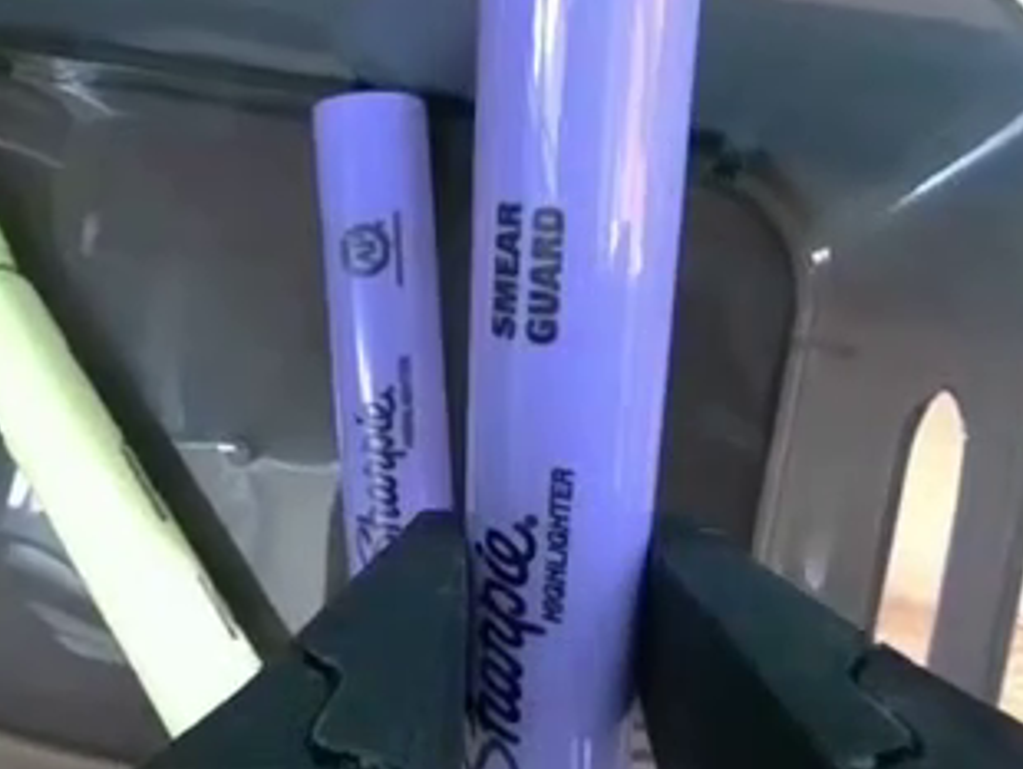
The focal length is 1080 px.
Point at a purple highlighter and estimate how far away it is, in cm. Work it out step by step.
Position in the image: (572, 268)
Edge pixels: (467, 452), (658, 460)
Apparent size = √((658 - 467)² + (460 - 452)²) = 191 px
Physical size ≈ 1.6 cm
Depth = focal length × physical size / apparent size = 1080 × 1.6 / 191 = 9.0 cm
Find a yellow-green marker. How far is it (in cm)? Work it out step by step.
Position in the image: (57, 434)
Edge pixels: (10, 451), (102, 399)
Apparent size = √((102 - 10)² + (451 - 399)²) = 106 px
Physical size ≈ 1.7 cm
Depth = focal length × physical size / apparent size = 1080 × 1.7 / 106 = 17.3 cm
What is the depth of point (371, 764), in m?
0.060
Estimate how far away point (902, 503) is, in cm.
17.5
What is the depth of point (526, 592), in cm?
9.1
